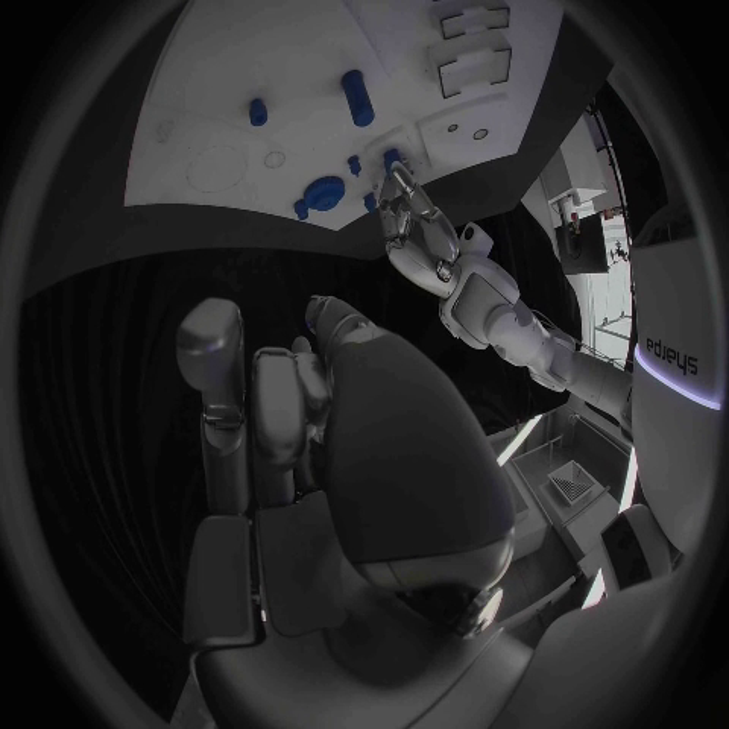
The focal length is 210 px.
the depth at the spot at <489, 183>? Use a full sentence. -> From the look of it, the spot at <489, 183> is 331 millimeters from the camera.
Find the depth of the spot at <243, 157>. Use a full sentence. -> Along the camera's viewing axis, the spot at <243, 157> is 145 millimeters out.
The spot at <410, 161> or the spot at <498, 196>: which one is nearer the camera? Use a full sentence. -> Of the spot at <410, 161> and the spot at <498, 196>, the one in front from the camera's view is the spot at <410, 161>.
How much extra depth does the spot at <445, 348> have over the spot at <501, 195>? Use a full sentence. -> The depth gap between the spot at <501, 195> and the farther spot at <445, 348> is 697 millimeters.
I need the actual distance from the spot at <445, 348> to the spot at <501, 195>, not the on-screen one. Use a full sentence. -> The straight-line distance between the spot at <445, 348> and the spot at <501, 195> is 765 millimeters.
